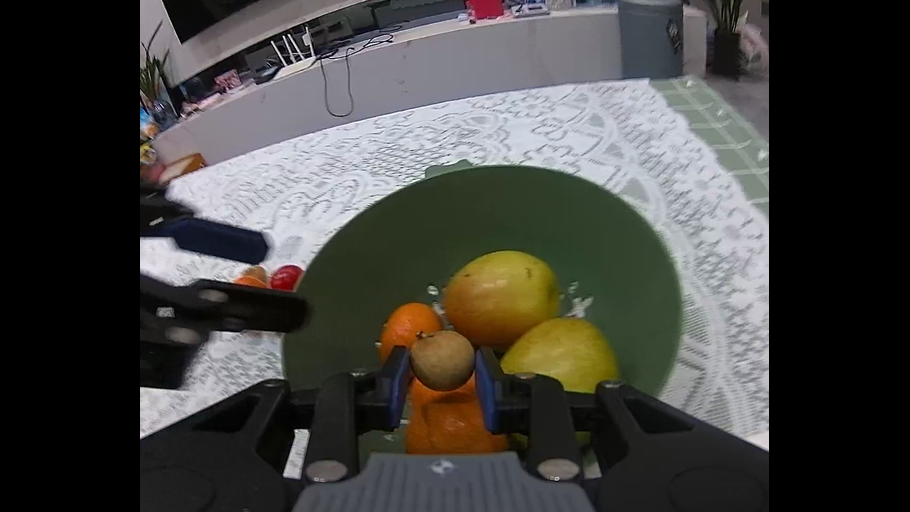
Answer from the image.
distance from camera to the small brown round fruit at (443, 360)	135 millimeters.
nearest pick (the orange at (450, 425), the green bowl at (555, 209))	The orange.
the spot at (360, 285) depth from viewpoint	246 millimeters.
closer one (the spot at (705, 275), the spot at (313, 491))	The spot at (313, 491).
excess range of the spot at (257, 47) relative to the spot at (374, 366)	1350 millimeters.
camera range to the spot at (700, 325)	220 millimeters.
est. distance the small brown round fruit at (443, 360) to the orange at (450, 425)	41 millimeters.
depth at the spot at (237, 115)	1590 millimeters.
